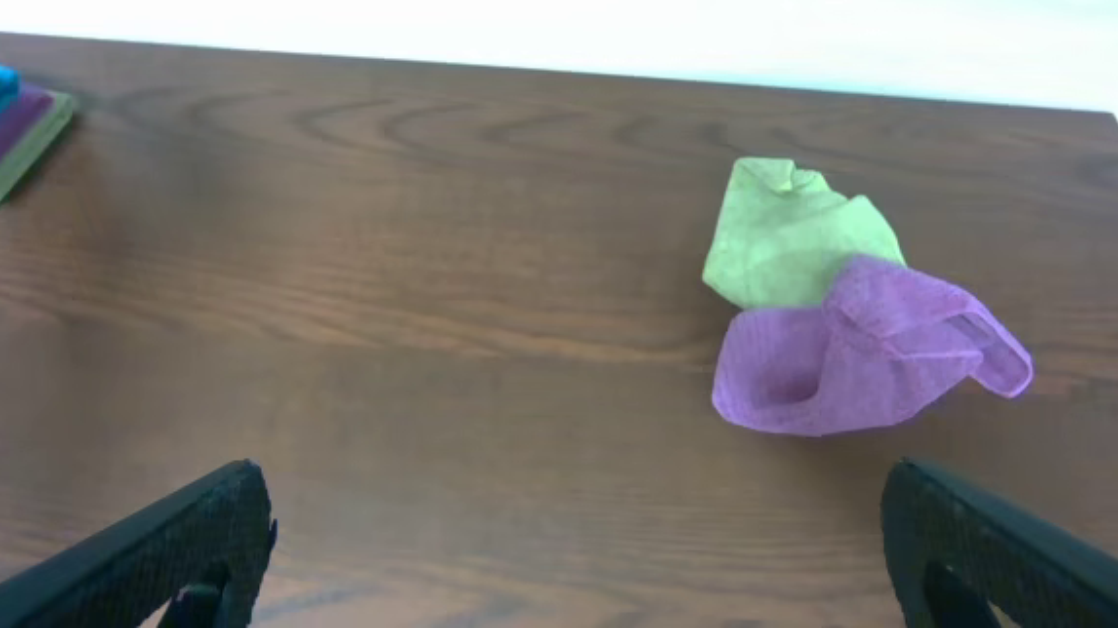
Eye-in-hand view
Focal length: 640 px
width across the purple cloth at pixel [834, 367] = 12 cm.
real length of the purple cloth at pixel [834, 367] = 21 cm.
